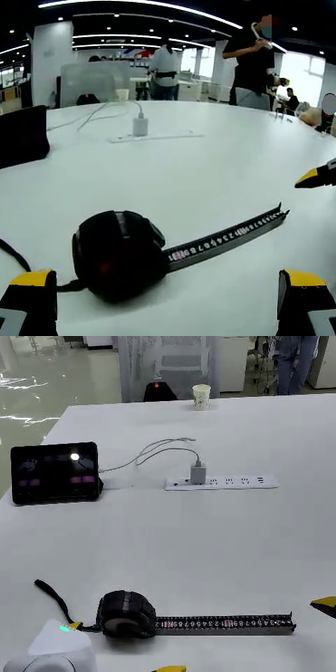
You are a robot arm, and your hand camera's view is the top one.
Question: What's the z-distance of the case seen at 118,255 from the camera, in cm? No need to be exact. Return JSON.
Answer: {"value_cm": 14}

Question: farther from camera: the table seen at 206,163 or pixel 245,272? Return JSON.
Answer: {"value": "table seen at 206,163"}

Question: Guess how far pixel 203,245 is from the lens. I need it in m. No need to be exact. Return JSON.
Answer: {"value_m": 0.23}

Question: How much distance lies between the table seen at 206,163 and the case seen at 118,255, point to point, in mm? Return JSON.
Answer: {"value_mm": 349}

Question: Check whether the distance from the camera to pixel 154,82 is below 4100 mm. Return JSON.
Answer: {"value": true}

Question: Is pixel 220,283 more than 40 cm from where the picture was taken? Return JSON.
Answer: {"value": false}

